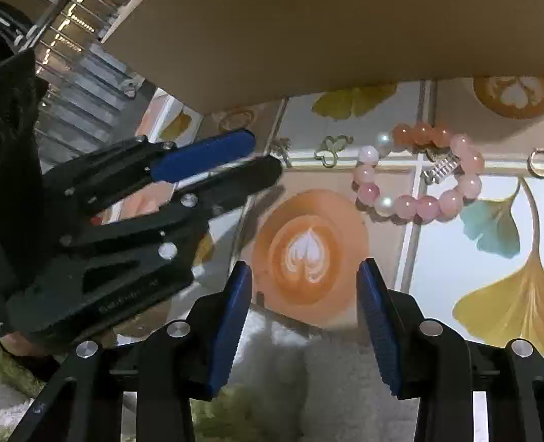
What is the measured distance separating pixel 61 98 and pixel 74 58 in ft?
1.140

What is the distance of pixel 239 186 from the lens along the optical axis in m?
0.142

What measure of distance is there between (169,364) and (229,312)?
0.029 m

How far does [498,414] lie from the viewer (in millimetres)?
51

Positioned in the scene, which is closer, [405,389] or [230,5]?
[405,389]

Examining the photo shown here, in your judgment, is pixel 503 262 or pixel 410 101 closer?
pixel 503 262

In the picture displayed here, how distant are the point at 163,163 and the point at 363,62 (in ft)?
0.381

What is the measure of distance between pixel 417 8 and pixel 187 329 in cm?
13.6

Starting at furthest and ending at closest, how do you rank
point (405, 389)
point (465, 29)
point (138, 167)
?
point (138, 167), point (465, 29), point (405, 389)

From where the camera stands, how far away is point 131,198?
30.1 cm

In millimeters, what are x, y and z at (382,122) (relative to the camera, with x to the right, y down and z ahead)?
(55, -49, 144)

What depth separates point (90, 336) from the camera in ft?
0.329

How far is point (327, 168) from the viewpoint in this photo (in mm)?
158

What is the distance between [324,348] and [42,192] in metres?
0.157

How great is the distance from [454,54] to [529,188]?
67 mm

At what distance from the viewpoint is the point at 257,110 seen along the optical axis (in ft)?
0.701

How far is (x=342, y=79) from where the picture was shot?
0.157m

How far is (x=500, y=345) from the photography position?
0.084 meters

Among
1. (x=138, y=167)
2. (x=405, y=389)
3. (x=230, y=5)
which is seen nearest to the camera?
(x=405, y=389)

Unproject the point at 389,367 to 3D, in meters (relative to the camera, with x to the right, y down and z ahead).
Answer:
(0.031, 0.041, 0.074)

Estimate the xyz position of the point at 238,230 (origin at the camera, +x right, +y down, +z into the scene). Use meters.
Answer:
(-0.020, 0.006, 0.186)

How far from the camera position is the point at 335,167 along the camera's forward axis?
0.508 ft

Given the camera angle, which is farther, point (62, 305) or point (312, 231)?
point (312, 231)
